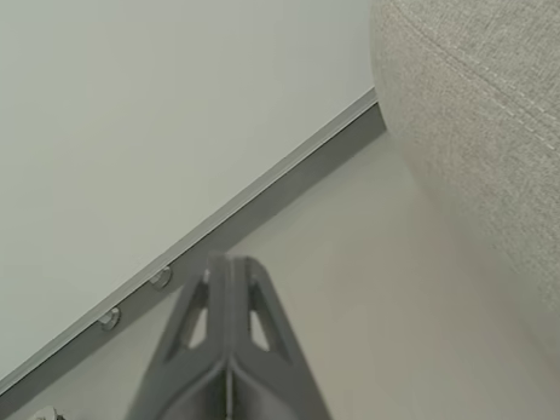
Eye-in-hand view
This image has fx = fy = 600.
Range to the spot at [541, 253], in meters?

0.244

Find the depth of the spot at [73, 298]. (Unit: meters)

0.768

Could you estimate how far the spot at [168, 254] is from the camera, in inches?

30.4

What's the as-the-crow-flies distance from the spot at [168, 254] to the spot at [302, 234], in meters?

0.178

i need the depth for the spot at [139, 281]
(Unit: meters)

0.784

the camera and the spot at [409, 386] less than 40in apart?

yes

